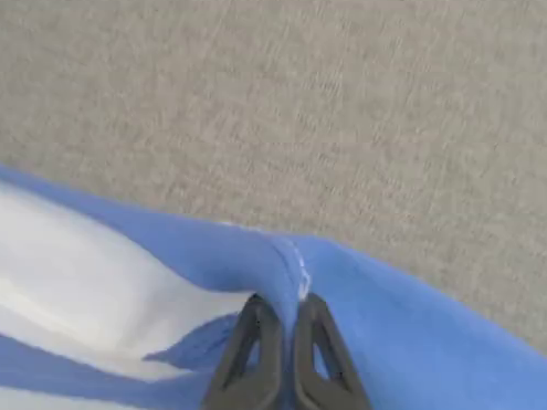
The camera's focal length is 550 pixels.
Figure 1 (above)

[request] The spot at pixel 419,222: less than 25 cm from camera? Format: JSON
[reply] {"estimate": true}
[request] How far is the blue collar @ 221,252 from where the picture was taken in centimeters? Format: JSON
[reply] {"estimate_cm": 11.9}
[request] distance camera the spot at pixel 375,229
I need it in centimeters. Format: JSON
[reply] {"estimate_cm": 15.2}
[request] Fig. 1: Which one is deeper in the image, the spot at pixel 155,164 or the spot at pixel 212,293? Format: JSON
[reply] {"estimate": "spot at pixel 155,164"}
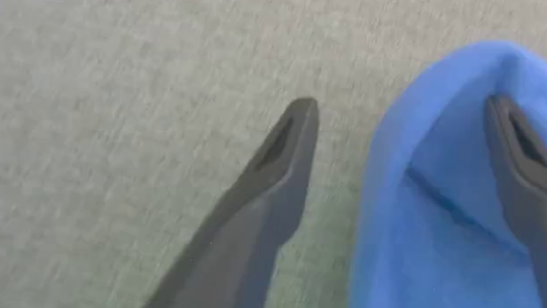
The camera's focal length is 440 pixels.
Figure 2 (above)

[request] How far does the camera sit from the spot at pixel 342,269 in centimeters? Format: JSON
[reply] {"estimate_cm": 13.0}
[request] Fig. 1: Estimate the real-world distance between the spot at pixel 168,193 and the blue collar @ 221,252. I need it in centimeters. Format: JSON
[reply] {"estimate_cm": 3.6}
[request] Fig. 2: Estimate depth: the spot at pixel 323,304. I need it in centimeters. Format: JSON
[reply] {"estimate_cm": 12.8}
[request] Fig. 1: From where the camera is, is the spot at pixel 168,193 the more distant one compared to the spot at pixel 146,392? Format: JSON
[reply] {"estimate": true}
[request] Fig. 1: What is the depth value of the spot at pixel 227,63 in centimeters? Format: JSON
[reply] {"estimate_cm": 16.6}
